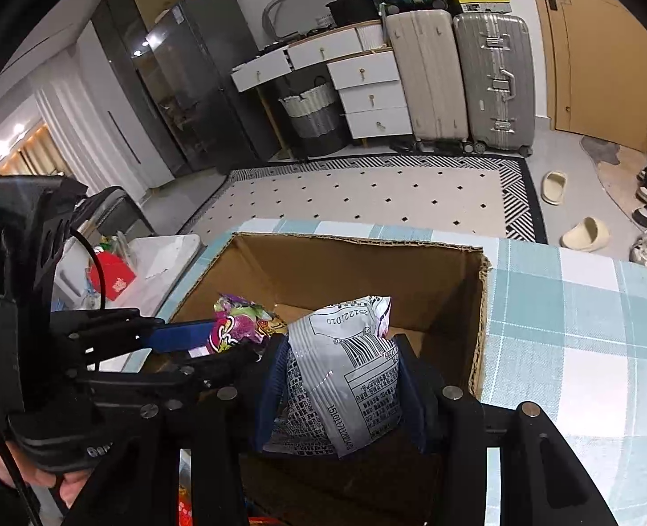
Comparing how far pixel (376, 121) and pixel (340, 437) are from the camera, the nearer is pixel (340, 437).
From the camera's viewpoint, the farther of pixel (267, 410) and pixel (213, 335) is pixel (213, 335).
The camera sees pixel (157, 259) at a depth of 741 mm.
